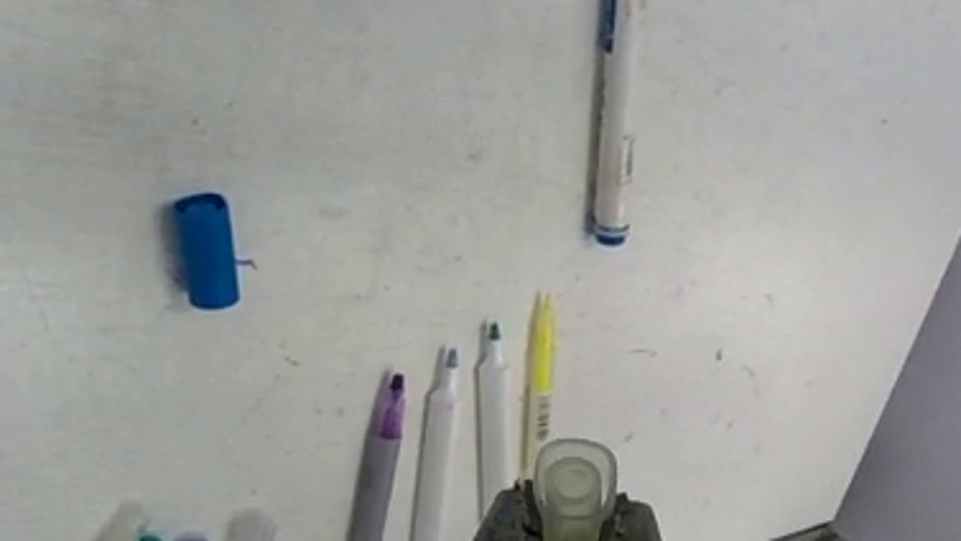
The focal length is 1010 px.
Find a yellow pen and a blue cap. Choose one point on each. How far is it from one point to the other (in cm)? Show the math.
Yellow pen: at (541, 371), depth ≈ 43.7 cm
Blue cap: at (200, 218), depth ≈ 28.0 cm
Gap across the image ≈ 9.2 cm
Depth gap = 43.7 - 28.0 = 15.7 cm
Distance = √(gap across the image² + depth gap²) = √(9.2² + 15.7²) = 18.2 cm
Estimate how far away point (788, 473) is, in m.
0.70
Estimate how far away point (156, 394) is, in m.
0.31
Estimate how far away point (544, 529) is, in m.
0.13
